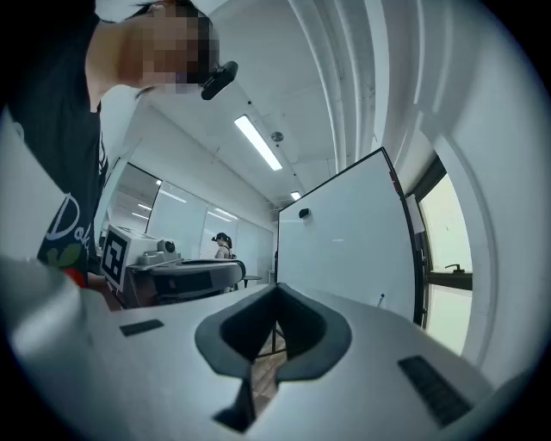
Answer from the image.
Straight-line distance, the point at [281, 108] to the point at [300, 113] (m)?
0.34
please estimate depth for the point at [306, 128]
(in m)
2.06
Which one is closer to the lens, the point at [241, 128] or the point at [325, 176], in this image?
point at [241, 128]
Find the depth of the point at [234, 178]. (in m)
3.46
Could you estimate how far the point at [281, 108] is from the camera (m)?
1.74
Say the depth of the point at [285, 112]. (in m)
1.81
